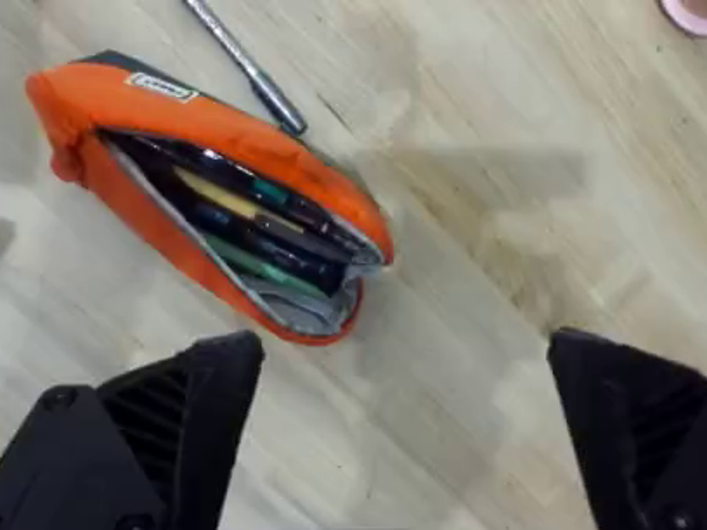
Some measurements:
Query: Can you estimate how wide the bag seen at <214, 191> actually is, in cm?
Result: 9.4
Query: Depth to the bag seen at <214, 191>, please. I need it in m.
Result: 0.394
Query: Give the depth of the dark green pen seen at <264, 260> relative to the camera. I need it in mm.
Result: 411
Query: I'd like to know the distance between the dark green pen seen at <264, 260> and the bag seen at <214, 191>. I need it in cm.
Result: 5.3
